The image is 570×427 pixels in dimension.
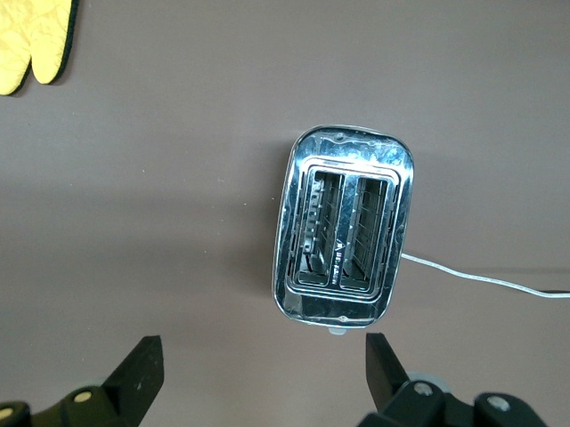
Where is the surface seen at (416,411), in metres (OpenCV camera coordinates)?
(0.036, 0.054, 0.094)

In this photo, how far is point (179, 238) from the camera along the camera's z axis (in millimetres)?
599

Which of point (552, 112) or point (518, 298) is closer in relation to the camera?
point (552, 112)

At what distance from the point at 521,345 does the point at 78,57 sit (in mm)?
926

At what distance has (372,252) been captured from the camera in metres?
0.437

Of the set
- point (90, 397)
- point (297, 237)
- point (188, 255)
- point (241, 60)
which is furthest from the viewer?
point (188, 255)

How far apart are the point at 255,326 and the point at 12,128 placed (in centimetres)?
53.7

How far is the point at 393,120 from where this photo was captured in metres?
0.576

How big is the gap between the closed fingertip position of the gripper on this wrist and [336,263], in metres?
0.271

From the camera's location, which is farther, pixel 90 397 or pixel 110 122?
pixel 110 122

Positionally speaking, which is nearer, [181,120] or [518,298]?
[181,120]

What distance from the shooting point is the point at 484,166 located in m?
0.587

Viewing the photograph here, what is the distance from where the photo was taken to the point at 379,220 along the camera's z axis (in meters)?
0.421

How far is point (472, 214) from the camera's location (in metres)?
0.598

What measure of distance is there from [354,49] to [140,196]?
0.435 meters

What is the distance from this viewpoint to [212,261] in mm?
606

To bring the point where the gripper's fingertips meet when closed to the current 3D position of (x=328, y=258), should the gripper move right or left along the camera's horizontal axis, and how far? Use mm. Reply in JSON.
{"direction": "right", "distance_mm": 63}

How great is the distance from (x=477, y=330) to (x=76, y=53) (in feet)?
2.776

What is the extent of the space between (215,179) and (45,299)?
1.242 ft

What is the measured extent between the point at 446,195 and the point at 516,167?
0.418 feet

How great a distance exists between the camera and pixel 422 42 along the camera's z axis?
561 millimetres

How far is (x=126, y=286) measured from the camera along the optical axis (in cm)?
61.0

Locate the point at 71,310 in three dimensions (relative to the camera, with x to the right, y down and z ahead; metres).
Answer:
(-0.388, 0.172, 0.616)

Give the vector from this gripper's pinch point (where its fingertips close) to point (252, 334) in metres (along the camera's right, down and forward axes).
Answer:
(-0.052, 0.158, 0.461)

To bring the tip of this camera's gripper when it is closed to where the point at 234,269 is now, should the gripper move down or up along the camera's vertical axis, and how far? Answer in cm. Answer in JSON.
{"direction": "down", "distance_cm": 3.6}

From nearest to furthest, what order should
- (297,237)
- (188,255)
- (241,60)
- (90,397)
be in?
(90,397)
(297,237)
(241,60)
(188,255)

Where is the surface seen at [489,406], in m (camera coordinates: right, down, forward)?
(0.056, 0.053, 0.095)
